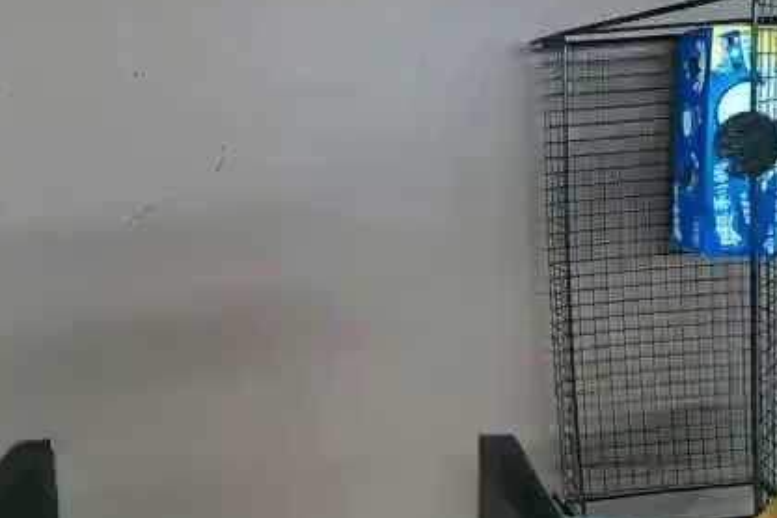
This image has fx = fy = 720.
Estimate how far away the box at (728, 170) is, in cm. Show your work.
Physical size ~ 17.2 cm
Opposite edges: (724, 256), (736, 25)
Size in the image = sqrt((736 - 724)**2 + (256 - 25)**2) = 231 px
Distance from the camera = focal length * physical size / size in the image = 720 * 17.2 / 231 = 53.6 cm
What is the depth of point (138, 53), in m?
0.581
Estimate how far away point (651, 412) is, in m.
0.616
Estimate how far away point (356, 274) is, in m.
0.602
